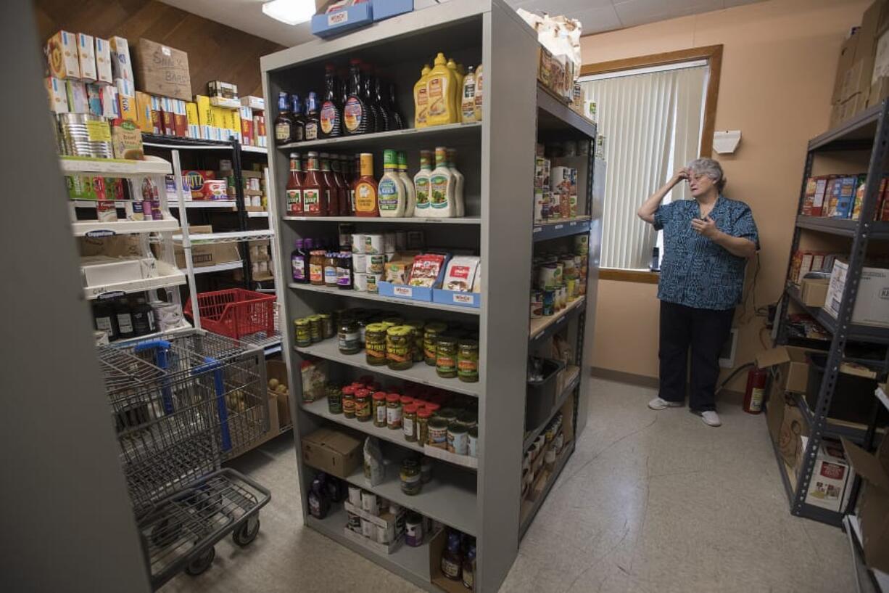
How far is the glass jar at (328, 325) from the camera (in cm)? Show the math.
Endpoints: (326, 313), (328, 338)
True size ~ 12.5 cm
Size in the image = sqrt((328 - 326)**2 + (338 - 313)**2) = 25 px
Focal length ~ 420 px
Depth = focal length * true size / size in the image = 420 * 12.5 / 25 = 210.0 cm
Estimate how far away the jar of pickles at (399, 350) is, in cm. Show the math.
Endpoints: (399, 325), (399, 370)
True size ~ 18.1 cm
Size in the image = 370 - 325 = 45 px
Depth = focal length * true size / size in the image = 420 * 18.1 / 45 = 168.9 cm
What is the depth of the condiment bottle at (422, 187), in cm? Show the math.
Endpoints: (424, 150), (420, 217)
True size ~ 24.6 cm
Size in the image = sqrt((424 - 420)**2 + (217 - 150)**2) = 67 px
Depth = focal length * true size / size in the image = 420 * 24.6 / 67 = 154.2 cm
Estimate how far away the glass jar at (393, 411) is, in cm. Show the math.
Endpoints: (394, 393), (394, 429)
True size ~ 15.5 cm
Size in the image = 429 - 393 = 36 px
Depth = focal length * true size / size in the image = 420 * 15.5 / 36 = 180.8 cm
